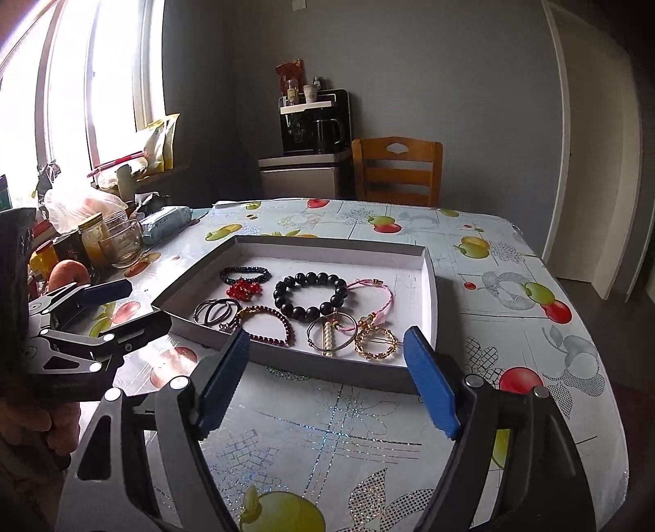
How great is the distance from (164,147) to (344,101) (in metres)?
0.94

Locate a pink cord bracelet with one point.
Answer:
[377, 287]

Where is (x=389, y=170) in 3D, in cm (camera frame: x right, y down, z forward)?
(30.4, -45.6, 109.0)

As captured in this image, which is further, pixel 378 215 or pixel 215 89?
pixel 215 89

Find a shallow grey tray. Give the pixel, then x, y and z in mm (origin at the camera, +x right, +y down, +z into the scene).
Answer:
(328, 375), at (3, 86, 191)

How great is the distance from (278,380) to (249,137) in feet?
5.42

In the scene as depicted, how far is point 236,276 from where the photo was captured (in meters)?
0.35

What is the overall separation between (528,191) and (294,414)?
5.284 feet

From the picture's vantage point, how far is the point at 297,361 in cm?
19.1

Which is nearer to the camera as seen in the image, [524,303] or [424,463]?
[424,463]

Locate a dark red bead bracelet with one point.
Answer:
(266, 309)

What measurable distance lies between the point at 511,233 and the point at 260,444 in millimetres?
552

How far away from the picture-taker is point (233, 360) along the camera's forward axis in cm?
9.0

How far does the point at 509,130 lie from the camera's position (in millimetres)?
939

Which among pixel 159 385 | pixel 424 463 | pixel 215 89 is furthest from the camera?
pixel 215 89

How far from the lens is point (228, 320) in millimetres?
272

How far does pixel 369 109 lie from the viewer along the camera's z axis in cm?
116.9

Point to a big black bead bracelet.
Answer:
(311, 279)

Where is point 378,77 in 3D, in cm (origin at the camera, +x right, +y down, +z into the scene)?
(29.0, -102.6, 104.9)

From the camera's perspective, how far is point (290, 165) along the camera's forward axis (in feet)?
3.69

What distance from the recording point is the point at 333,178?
3.546 feet
